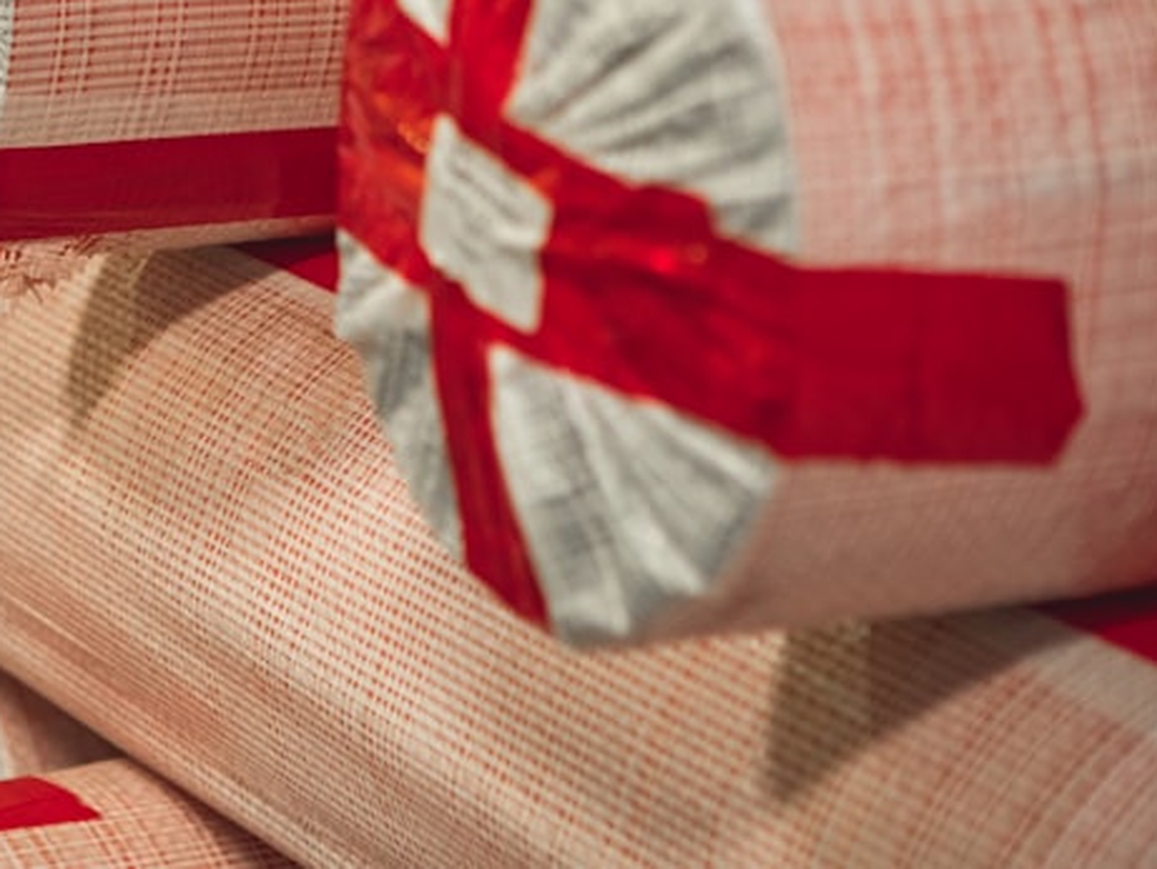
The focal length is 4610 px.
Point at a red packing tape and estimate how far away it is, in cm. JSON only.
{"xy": [658, 249], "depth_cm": 128.7}
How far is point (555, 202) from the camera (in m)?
1.313
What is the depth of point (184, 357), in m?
1.700
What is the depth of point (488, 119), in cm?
133.3
